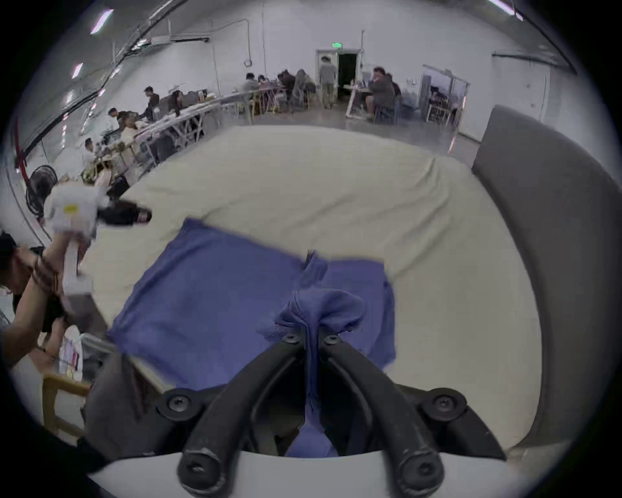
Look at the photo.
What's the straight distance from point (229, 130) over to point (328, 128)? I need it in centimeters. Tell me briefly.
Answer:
About 77.9 cm, straight-line.
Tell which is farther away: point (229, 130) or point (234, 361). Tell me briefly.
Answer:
The more distant is point (229, 130).
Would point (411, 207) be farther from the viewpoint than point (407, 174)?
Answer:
no
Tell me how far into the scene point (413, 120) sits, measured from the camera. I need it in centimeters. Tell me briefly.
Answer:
I'd say 412.0 cm.
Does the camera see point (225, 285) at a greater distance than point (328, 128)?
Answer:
no
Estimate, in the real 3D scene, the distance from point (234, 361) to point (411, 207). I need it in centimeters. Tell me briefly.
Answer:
I get 58.8 cm.
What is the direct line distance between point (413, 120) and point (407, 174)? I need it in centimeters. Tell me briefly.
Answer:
roughly 567.0 cm
